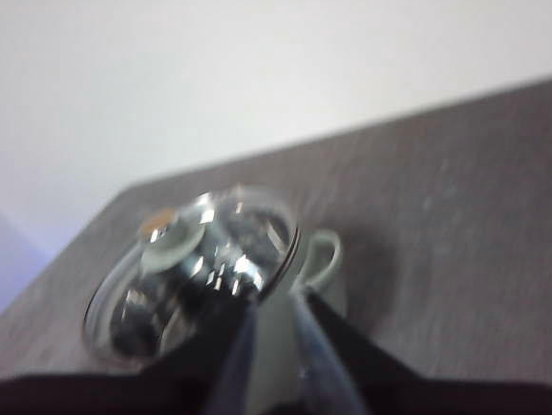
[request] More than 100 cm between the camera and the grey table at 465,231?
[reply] Nope
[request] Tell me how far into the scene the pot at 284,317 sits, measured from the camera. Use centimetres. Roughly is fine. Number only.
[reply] 36
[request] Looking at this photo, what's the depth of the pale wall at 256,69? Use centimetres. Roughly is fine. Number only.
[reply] 80
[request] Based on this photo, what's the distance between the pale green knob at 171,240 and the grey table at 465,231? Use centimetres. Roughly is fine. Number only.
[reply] 33
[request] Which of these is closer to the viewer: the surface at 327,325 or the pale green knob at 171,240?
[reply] surface at 327,325
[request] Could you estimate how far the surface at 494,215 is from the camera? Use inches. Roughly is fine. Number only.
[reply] 19
